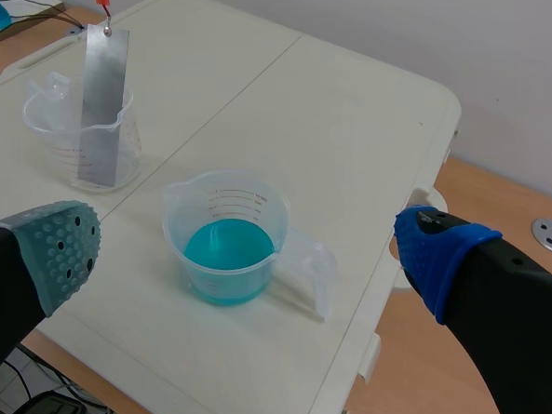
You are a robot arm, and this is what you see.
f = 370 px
Q1. Could you check which is nearer to the camera, pixel (539,209) or the plate at (103,95)?
A1. the plate at (103,95)

Q2. Give me the range from the camera to pixel (270,176). [cm] A rough figure will do.
A2. around 42 centimeters

Q3. Depth to pixel (345,11), please. [cm] A rough figure will do.
A3. around 68 centimeters

Q4. how far away is pixel (200,284) from the camera in this shot
[cm] A rough figure will do.
A4. around 29 centimeters

Q5. What distance separates pixel (104,325) from the camera? [cm] A rough figure will do.
A5. around 30 centimeters

